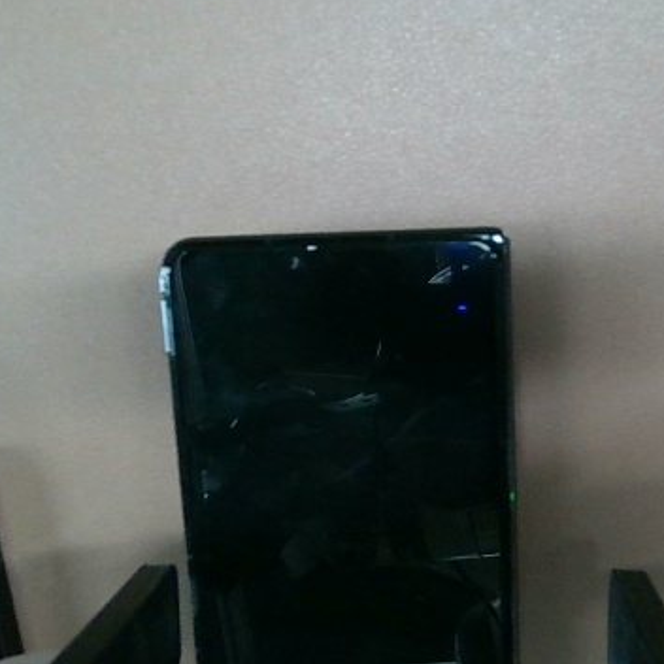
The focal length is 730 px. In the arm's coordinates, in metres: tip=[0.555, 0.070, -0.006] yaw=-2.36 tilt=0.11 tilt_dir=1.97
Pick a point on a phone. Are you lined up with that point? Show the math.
Phone: at (342, 359)
Spot straight below the gripper: (395, 586)
Error right in the picture: about -0.006 m
Error up in the picture: about 0.058 m
Picture right, in the arm's axes = (cos(yaw), sin(yaw)) = (cos(-2.36), sin(-2.36)) = (-0.710, -0.704)
Picture up, in the arm's axes = (-sin(yaw), cos(yaw)) = (0.704, -0.710)
Move = error right * picture right + error up * picture up = -0.006 * (-0.710, -0.704) + 0.058 * (0.704, -0.710) = (0.045, -0.037) m
Target = tip + move = (0.555, 0.070) + (0.045, -0.037) = (0.600, 0.033) m
Distance to move = sqrt(0.045^2 + (-0.037)^2) = 0.058 m
Lined up (within 0.02 m)? 0.058 >= 0.02, so no
